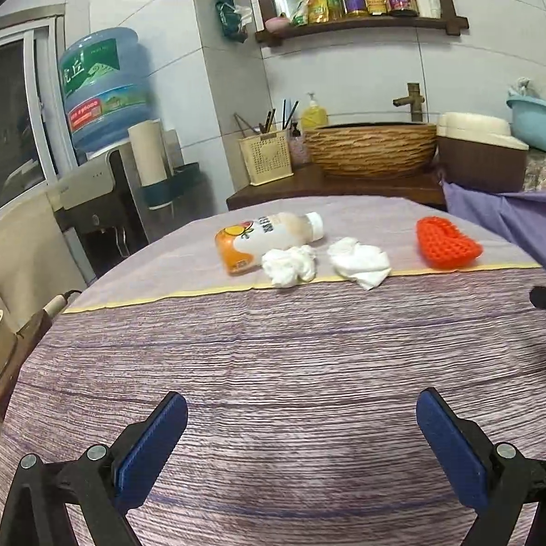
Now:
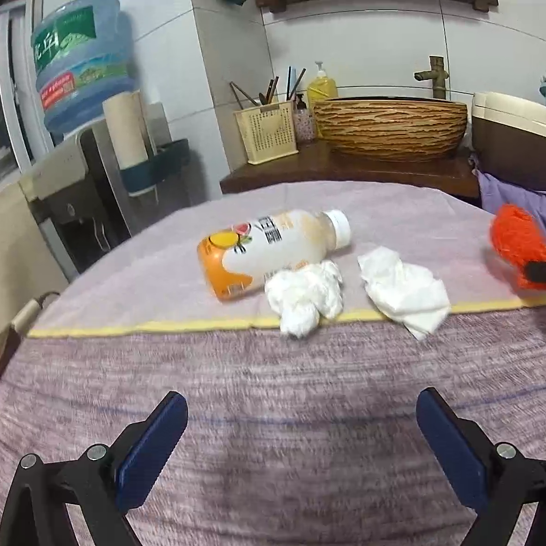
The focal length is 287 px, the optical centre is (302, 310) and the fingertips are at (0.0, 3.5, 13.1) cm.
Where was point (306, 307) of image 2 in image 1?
[288, 268]
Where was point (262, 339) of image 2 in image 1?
[259, 294]
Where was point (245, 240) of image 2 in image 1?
[249, 231]
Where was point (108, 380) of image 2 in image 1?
[144, 328]
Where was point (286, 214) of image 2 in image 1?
[276, 214]
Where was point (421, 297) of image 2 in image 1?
[368, 262]
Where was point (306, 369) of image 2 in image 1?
[288, 309]
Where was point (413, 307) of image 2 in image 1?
[362, 267]
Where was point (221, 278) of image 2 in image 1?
[231, 256]
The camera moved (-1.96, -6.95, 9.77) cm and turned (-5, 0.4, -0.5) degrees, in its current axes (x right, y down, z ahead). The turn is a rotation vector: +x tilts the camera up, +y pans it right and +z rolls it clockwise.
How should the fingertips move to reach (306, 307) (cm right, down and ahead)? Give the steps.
Match in image 1: (288, 268)
Lens distortion: small
With the camera's turn undone = (288, 268) rotated by (5, -0.4, 0.5) degrees = (286, 242)
Disparity in y = 242 - 307 = -65 px
Pixels from centre = 242 - 310 = -68 px
Depth = (focal length * move down - pixels from centre * move ahead) / disparity = (287 * (-6.95) - (-68) * 9.77) / (-65) = (-1994.65 - (-664.36)) / (-65) = -1330.29 / (-65) = 20.5 cm
Right of the camera = (x - centre x) * depth / focal length = (306 - 302) * 20.5 / 287 = 0.3 cm
Down from the camera = (y - centre y) * depth / focal length = (307 - 310) * 20.5 / 287 = -0.2 cm
Offset = (right, down, depth) - fingertips = (0.3, -0.2, 20.5) - (0.0, 3.5, 13.1) = (0.3, -3.7, 7.4) cm
Is that point where the fingertips would close? no
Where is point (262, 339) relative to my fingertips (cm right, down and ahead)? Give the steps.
Match in image 1: (259, 294)
Lens distortion: small
With the camera's turn undone = (259, 294) rotated by (5, -0.4, 0.5) degrees = (257, 268)
Disparity in y = 268 - 339 = -71 px
Pixels from centre = 268 - 310 = -42 px
Depth = (focal length * move down - pixels from centre * move ahead) / disparity = (287 * (-6.95) - (-42) * 9.77) / (-71) = (-1994.65 - (-410.34)) / (-71) = -1584.31 / (-71) = 22.3 cm
Right of the camera = (x - centre x) * depth / focal length = (262 - 302) * 22.3 / 287 = -3.1 cm
Down from the camera = (y - centre y) * depth / focal length = (339 - 310) * 22.3 / 287 = 2.3 cm
Offset = (right, down, depth) - fingertips = (-3.1, 2.3, 22.3) - (0.0, 3.5, 13.1) = (-3.1, -1.2, 9.2) cm
Is that point where the fingertips would close? no
